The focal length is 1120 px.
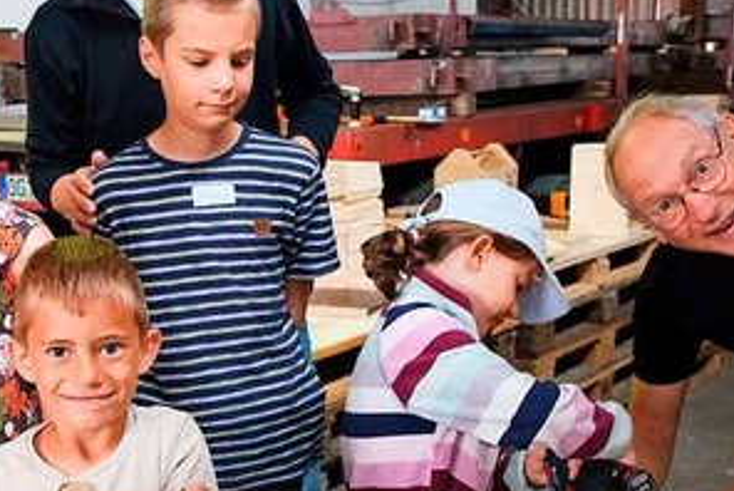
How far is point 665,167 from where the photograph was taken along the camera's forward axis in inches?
73.0

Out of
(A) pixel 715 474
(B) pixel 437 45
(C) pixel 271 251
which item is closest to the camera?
(C) pixel 271 251

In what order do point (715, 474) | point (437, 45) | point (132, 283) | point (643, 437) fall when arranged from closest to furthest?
point (132, 283)
point (643, 437)
point (715, 474)
point (437, 45)

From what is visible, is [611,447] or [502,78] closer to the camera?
[611,447]

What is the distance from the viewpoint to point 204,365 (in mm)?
1816

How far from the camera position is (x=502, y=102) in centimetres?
740

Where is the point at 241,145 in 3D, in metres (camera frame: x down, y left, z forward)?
(-0.17, 0.21, 1.89)

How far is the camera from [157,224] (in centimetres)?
182

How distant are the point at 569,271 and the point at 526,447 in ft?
10.9

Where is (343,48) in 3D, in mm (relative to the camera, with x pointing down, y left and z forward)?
(-956, 124, 5540)

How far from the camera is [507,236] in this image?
83.8 inches

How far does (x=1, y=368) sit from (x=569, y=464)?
94cm

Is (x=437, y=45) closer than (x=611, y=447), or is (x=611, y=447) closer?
(x=611, y=447)

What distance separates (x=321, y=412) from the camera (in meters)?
1.99

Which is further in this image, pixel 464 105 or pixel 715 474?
pixel 464 105

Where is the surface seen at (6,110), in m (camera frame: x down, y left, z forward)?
(-0.80, 2.13, 6.45)

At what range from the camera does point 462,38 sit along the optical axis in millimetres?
5817

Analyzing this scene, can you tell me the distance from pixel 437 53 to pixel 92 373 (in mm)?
4391

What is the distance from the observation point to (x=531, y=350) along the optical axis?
15.9ft

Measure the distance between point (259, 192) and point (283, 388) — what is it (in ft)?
1.10

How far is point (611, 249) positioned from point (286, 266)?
3584 mm

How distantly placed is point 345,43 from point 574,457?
151 inches

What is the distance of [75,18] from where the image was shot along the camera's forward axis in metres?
2.12
